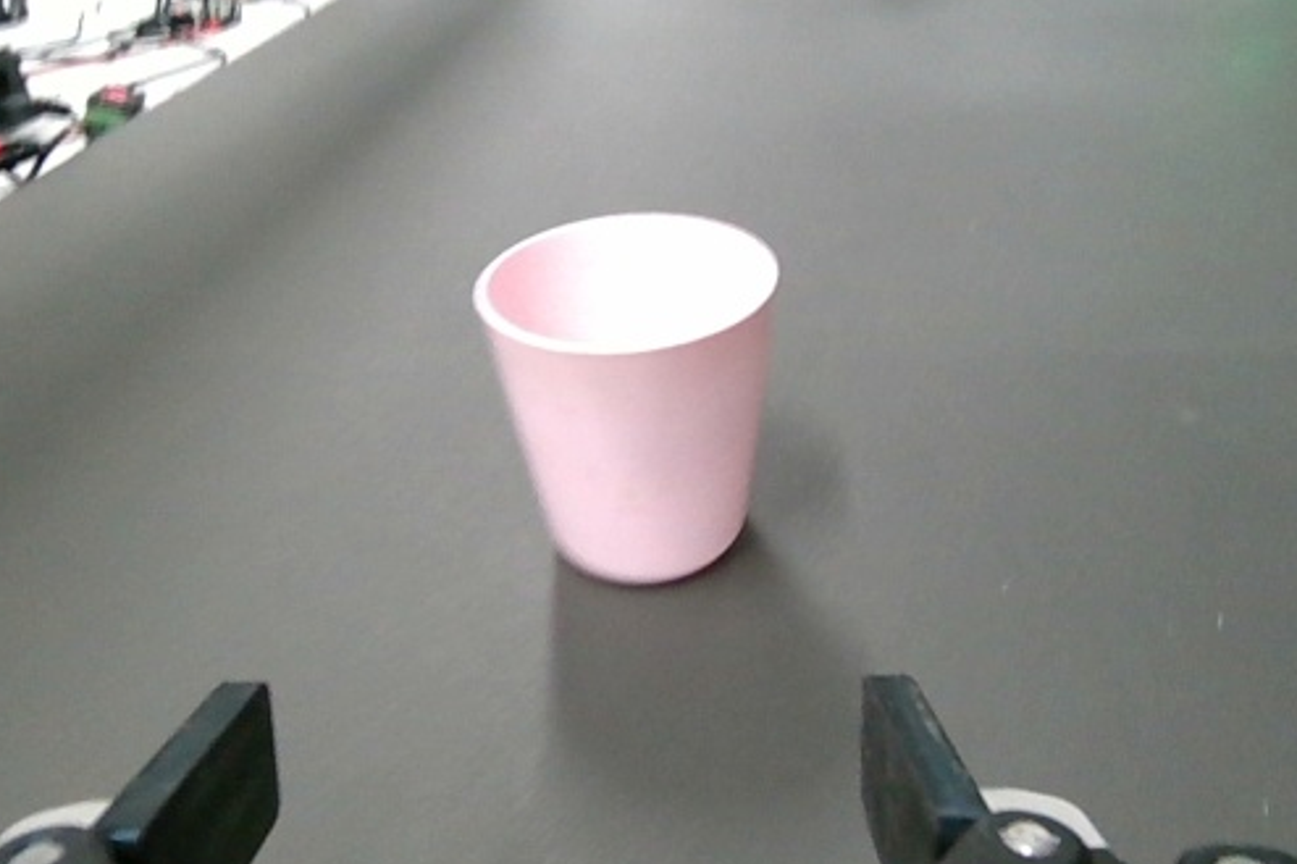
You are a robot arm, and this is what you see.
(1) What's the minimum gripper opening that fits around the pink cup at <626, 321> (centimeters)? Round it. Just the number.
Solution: 7
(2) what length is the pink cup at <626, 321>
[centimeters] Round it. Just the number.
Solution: 10
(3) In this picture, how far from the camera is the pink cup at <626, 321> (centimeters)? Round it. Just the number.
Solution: 29
